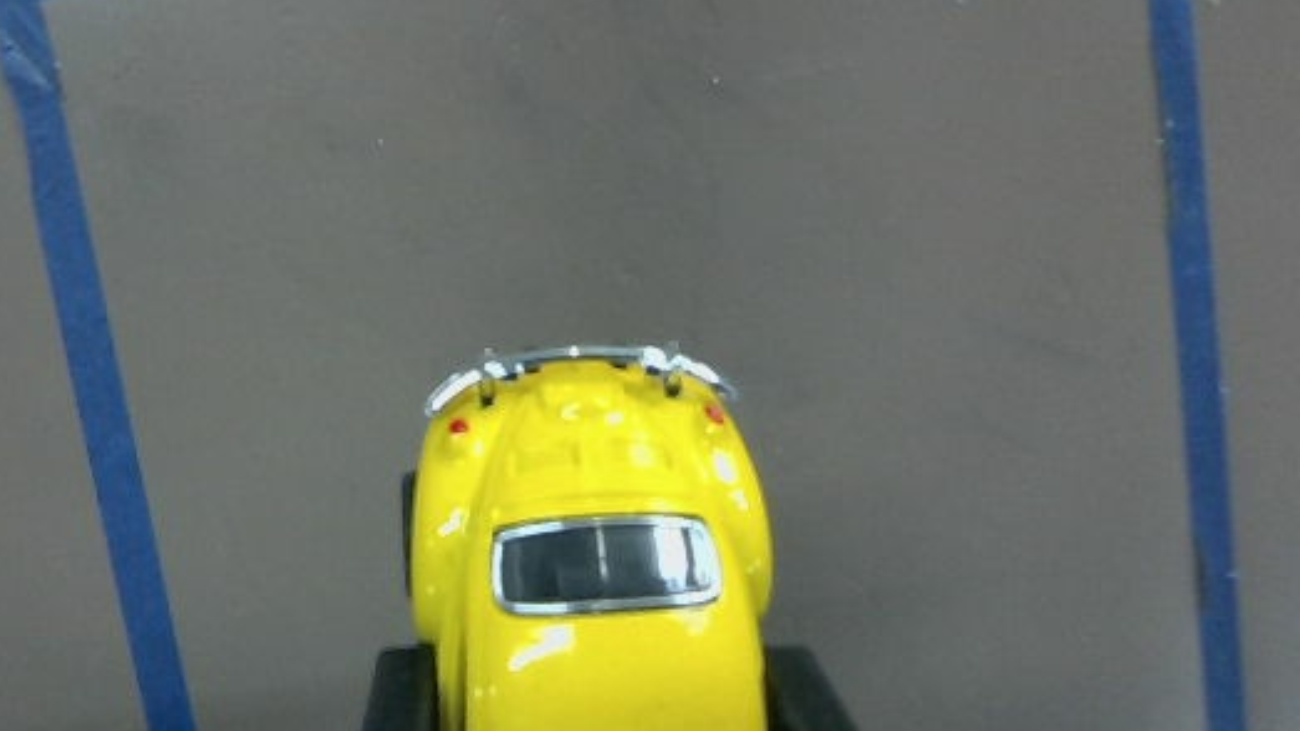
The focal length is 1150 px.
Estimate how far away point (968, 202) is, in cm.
24.9
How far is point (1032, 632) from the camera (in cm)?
26.1
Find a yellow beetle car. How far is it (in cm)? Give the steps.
Position in the image: (590, 560)
Endpoints: (416, 620), (759, 620)
Size in pixels = 759 − 416 = 343 px
True size ≈ 4.5 cm
Distance = focal length × true size / size in pixels = 1150 × 4.5 / 343 = 15.1 cm
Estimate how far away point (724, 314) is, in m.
0.248
